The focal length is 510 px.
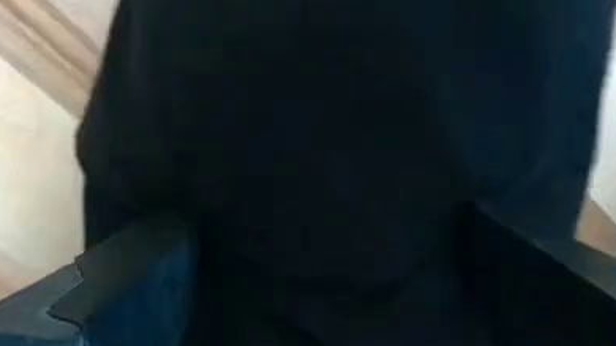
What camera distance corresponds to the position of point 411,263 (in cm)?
11.3

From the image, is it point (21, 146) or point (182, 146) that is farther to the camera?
point (21, 146)

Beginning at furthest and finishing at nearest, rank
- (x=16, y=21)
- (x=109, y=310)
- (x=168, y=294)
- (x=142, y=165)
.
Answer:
(x=16, y=21) > (x=142, y=165) > (x=168, y=294) > (x=109, y=310)

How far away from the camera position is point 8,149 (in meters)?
0.144

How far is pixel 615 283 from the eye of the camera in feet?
0.235

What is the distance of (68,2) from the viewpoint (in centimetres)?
13.2

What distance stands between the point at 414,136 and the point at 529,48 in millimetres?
33

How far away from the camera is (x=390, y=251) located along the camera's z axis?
11.1 centimetres

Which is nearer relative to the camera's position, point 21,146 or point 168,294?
point 168,294

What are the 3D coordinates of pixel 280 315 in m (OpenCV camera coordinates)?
(-0.006, 0.031, 0.114)

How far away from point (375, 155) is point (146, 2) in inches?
2.24

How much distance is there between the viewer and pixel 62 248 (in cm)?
15.6

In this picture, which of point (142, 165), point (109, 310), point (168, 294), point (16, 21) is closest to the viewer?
point (109, 310)

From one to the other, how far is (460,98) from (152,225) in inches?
2.62

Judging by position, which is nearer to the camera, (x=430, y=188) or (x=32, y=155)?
(x=430, y=188)

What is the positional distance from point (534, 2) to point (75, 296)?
0.340ft

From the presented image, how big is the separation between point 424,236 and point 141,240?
60 mm

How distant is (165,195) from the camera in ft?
0.359

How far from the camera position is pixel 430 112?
0.107 metres

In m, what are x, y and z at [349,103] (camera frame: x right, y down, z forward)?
(0.008, -0.014, 0.104)

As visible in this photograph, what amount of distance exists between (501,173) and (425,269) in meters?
0.027

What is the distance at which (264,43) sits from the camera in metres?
0.099

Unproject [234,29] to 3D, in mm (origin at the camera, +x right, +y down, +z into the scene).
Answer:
(-14, -28, 98)
